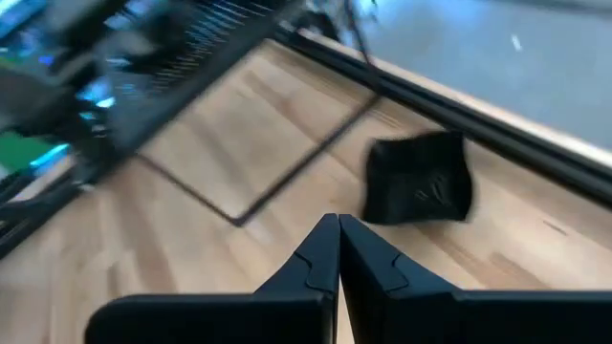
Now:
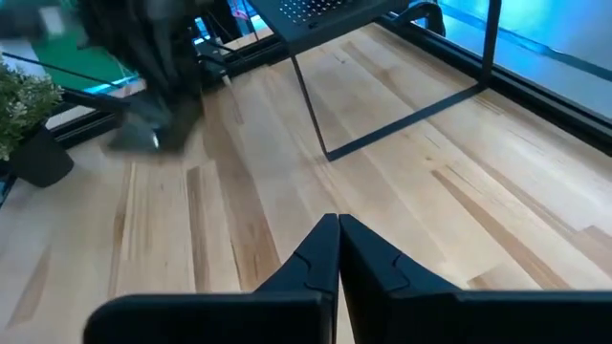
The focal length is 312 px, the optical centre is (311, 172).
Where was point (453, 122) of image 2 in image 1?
[353, 149]
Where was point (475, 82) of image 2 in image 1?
[369, 92]
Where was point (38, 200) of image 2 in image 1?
out of view
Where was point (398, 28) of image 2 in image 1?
[292, 42]
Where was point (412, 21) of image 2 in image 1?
[305, 31]
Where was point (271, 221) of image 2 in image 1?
hidden
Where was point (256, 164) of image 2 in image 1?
[172, 247]
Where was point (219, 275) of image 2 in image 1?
out of view
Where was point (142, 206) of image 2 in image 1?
[67, 326]
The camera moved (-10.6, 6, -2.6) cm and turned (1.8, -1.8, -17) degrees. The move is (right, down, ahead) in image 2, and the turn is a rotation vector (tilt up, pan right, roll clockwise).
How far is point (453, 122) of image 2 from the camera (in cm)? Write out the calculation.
Same point in image 1: (353, 149)
Lens distortion: small
With the camera's turn undone = (353, 149) rotated by (-1.8, 1.8, 17) degrees = (366, 173)
Shift in x = 366 − 453 = -87 px
Pixels from centre = 366 − 311 = 55 px
Depth = (focal length × move right − pixels from centre × move ahead) / shift = (312 × (-10.6) − 55 × (-2.6)) / (-87) = (-3307.2 − (-143)) / (-87) = -3164.2 / (-87) = 36.4 cm
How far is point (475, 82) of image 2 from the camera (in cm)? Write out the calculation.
Same point in image 1: (369, 92)
Lens distortion: small
With the camera's turn undone = (369, 92) rotated by (-1.8, 1.8, 17) degrees = (398, 124)
Shift in x = 398 − 475 = -77 px
Pixels from centre = 398 − 311 = 87 px
Depth = (focal length × move right − pixels from centre × move ahead) / shift = (312 × (-10.6) − 87 × (-2.6)) / (-77) = (-3307.2 − (-226.2)) / (-77) = -3081 / (-77) = 40.0 cm
